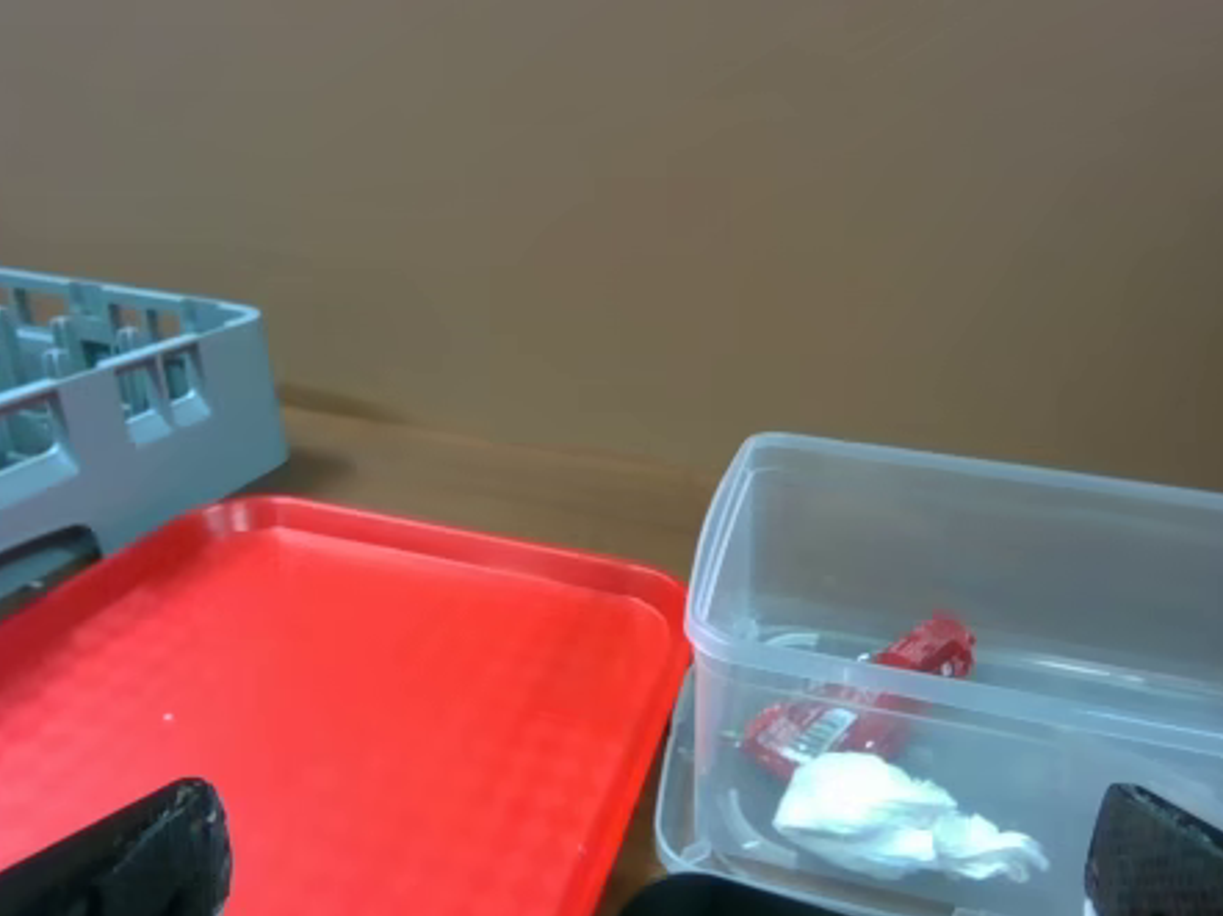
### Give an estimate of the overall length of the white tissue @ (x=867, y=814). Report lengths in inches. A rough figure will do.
roughly 3 inches

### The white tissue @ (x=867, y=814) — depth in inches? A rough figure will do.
roughly 12 inches

